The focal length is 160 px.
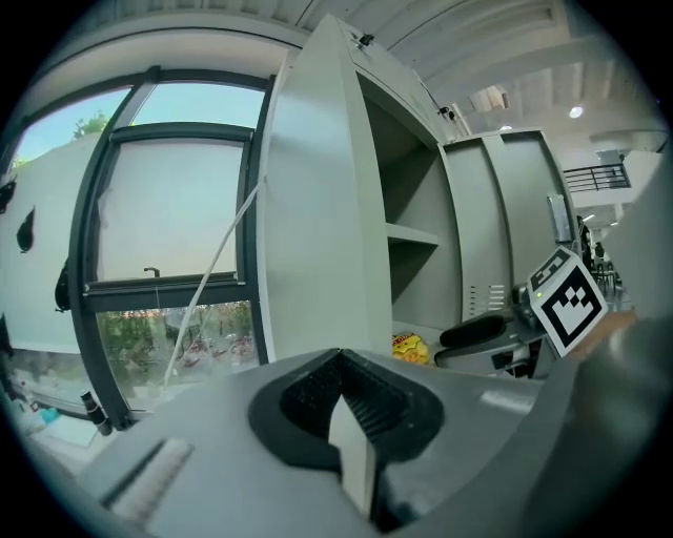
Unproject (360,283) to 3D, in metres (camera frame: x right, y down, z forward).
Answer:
(0.015, 0.008, 0.106)

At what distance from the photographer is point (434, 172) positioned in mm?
294

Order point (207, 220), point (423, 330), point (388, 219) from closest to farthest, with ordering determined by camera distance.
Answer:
point (423, 330) < point (388, 219) < point (207, 220)

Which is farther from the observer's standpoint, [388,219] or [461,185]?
[388,219]

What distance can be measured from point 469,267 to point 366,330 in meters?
0.288

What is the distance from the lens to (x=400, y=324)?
1.273ft

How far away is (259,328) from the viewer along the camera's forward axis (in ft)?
2.128

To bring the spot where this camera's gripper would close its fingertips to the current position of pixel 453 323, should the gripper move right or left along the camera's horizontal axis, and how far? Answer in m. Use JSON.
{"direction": "right", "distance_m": 0.238}

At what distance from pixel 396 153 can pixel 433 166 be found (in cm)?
9.8

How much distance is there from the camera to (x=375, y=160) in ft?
0.391

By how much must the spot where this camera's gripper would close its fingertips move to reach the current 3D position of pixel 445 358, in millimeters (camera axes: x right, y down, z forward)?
(117, 50, 41)

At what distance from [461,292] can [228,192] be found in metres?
0.964

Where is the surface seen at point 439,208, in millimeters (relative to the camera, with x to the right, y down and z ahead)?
(221, -137, 300)

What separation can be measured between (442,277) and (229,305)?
2.810 feet

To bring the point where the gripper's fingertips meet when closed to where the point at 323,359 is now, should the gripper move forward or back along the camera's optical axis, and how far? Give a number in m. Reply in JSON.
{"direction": "back", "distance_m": 0.023}

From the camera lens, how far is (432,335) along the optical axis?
295 mm

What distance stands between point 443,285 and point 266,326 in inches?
25.79

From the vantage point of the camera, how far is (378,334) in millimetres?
109

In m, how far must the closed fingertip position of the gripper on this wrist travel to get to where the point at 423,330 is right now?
0.301

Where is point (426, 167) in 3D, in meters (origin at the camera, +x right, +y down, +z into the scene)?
(0.209, -0.245, 0.307)

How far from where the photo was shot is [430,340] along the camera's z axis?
0.278 meters

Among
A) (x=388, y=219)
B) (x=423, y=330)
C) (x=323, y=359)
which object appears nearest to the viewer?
(x=323, y=359)

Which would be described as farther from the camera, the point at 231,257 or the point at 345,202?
the point at 231,257

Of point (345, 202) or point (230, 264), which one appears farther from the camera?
point (230, 264)

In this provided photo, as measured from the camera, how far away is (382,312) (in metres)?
0.112

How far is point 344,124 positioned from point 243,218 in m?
0.698

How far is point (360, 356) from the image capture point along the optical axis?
91 millimetres
